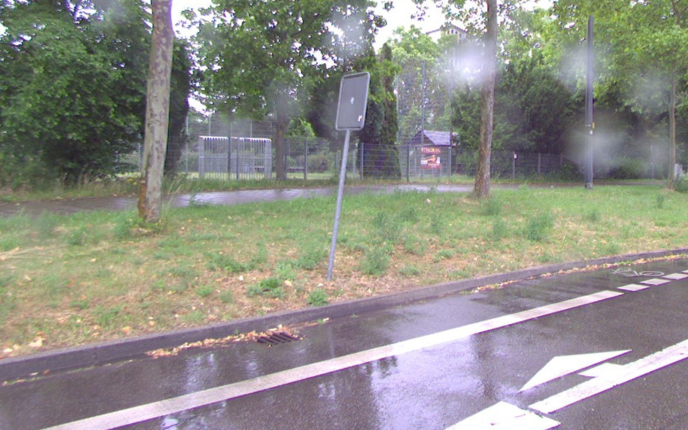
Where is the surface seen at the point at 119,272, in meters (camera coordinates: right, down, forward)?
(-2.43, 0.60, 6.66)

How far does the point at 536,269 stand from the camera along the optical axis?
28.5ft

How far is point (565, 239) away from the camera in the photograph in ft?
34.0

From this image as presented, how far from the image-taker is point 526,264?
28.9 ft

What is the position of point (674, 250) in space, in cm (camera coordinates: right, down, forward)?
(630, 66, 1059)

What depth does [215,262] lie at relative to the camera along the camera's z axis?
7261mm

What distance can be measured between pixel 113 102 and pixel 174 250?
973 centimetres

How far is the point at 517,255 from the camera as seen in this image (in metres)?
9.17

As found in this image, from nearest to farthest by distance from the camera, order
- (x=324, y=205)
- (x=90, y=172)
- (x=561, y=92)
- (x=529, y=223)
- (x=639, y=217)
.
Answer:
(x=529, y=223) → (x=324, y=205) → (x=639, y=217) → (x=90, y=172) → (x=561, y=92)

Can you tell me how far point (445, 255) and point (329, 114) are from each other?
12440mm

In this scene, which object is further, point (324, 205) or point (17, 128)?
point (17, 128)

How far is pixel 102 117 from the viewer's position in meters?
14.9

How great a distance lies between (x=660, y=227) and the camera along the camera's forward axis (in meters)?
12.5

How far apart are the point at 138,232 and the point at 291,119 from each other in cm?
1424

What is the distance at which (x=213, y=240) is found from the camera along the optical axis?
8224 millimetres

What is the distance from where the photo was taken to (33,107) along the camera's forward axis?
1387cm

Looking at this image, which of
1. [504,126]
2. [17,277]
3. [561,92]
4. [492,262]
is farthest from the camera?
[561,92]

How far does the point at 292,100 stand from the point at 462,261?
48.8 ft

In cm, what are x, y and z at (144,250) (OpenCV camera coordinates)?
(-251, 42, 766)

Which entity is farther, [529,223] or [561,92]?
[561,92]

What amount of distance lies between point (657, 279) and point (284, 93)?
13.3 m

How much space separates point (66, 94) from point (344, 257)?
31.3 feet
